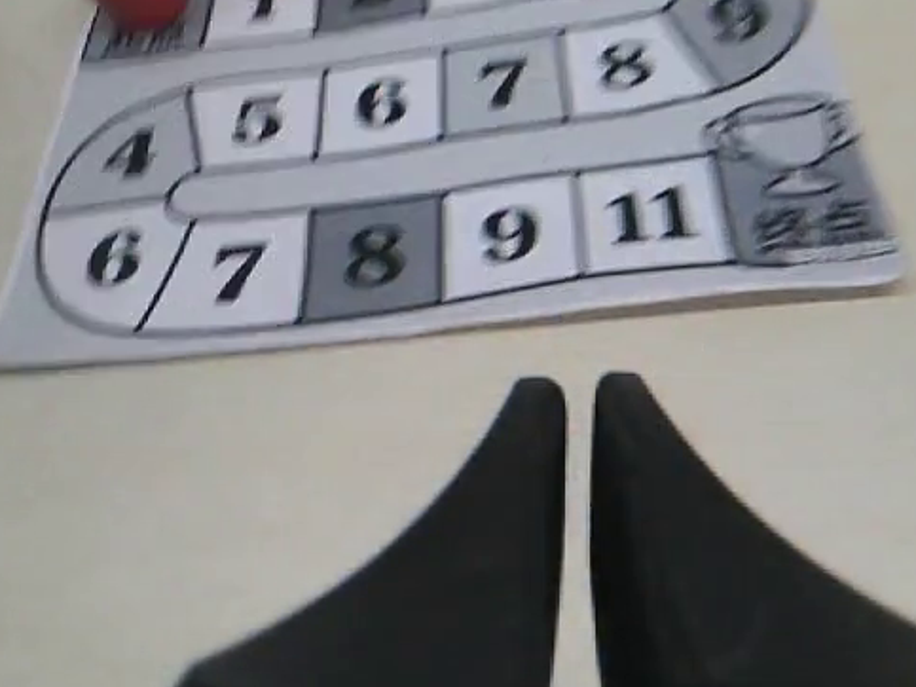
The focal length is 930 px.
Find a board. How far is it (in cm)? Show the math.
Location: (458, 114)
Edges: (49, 149), (835, 66)
Apparent size = √((835 - 49)² + (149 - 66)²) = 790 px
True size ≈ 29.5 cm
Distance = focal length × true size / apparent size = 930 × 29.5 / 790 = 34.7 cm
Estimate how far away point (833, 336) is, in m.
0.271
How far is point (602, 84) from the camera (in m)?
0.339
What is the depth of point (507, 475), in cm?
8.8
